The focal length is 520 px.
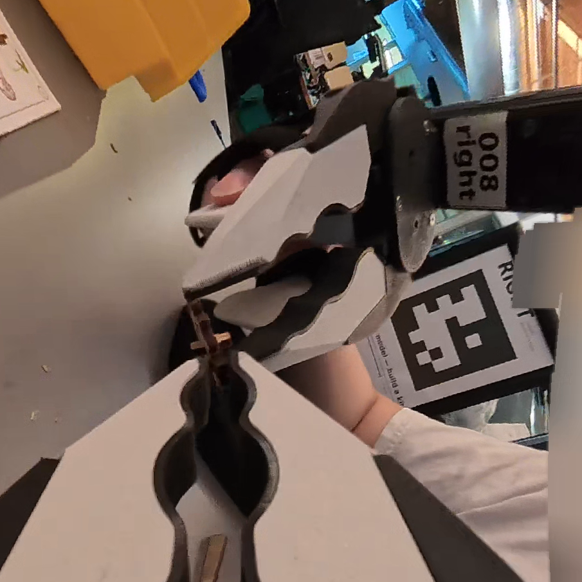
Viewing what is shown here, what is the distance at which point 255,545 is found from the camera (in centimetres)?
7.1

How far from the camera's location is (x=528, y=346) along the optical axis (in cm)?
82.4

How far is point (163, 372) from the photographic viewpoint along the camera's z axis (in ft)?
0.892

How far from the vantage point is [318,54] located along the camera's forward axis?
5.355 m

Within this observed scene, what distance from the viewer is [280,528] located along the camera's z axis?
75 millimetres

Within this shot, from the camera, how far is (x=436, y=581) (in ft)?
0.224

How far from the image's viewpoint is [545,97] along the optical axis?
9.16 inches

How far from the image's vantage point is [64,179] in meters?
0.256

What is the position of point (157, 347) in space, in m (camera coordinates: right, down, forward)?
(-0.074, 0.033, 0.276)

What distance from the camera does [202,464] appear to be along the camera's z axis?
0.880 feet
